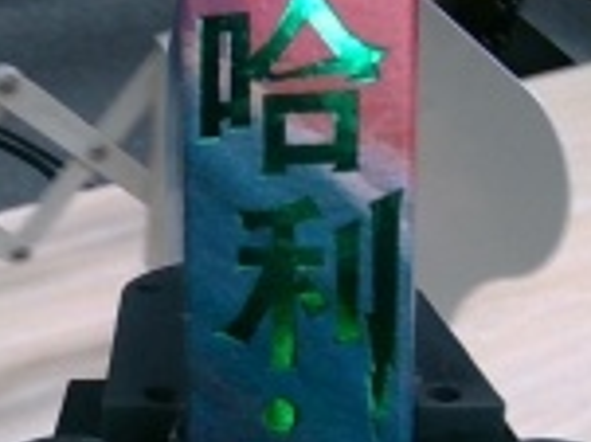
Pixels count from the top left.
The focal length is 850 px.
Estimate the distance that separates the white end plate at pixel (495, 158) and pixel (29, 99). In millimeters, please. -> About 180 millimeters.
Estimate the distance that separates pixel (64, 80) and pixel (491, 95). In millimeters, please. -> About 1346 millimeters.
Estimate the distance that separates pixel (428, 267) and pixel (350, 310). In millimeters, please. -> About 325 millimeters.
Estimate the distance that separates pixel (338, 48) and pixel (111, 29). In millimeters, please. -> About 1711 millimeters.
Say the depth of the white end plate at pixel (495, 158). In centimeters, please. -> About 33.8 centimeters.
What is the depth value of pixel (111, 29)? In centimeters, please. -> About 169.8 centimeters.
